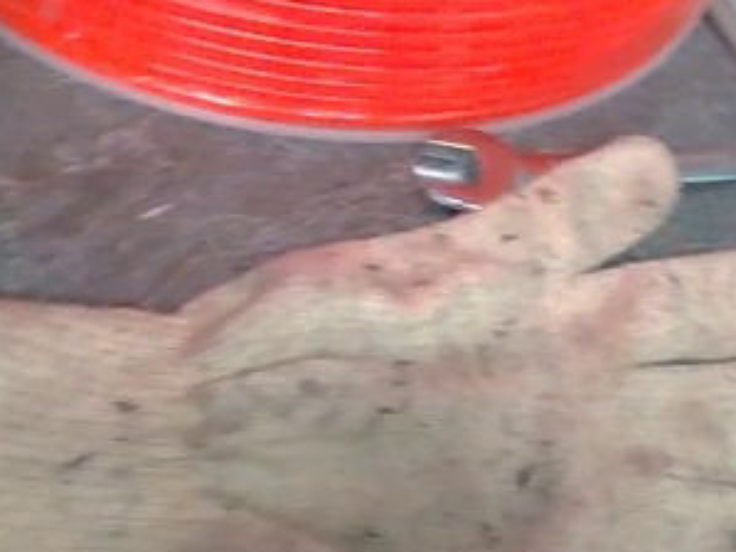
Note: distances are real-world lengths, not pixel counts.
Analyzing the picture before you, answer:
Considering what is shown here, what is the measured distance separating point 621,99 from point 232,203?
0.127 meters

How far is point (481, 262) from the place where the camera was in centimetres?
23.2

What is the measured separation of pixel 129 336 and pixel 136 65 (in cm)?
7.8

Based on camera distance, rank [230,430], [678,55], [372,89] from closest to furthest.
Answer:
[230,430]
[372,89]
[678,55]

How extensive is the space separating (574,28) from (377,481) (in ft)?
0.423

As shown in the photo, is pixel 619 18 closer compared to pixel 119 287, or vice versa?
pixel 119 287

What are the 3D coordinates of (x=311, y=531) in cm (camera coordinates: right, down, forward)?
(-1.1, 5.0, 19.1)

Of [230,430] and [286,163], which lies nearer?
[230,430]

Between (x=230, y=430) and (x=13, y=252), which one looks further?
(x=13, y=252)

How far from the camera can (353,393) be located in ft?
0.670

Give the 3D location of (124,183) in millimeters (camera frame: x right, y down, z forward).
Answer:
(-61, -23, 238)

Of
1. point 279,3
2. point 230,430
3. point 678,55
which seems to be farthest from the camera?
point 678,55

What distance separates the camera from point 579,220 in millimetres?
243

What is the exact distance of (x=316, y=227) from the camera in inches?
9.47

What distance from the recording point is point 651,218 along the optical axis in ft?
0.829

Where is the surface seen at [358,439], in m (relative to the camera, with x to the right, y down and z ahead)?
(-0.002, 0.034, 0.201)

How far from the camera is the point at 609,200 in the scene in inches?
9.72

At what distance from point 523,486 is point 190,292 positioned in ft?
0.283

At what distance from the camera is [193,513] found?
0.613ft

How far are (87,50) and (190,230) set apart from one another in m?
0.057

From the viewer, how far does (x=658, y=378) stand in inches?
8.82

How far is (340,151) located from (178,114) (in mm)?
44

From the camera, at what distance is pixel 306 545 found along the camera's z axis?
0.188 metres
